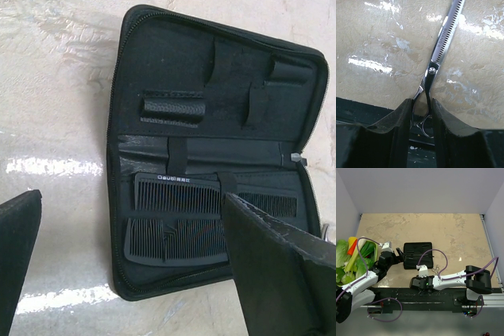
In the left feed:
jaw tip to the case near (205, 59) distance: 14.1 cm
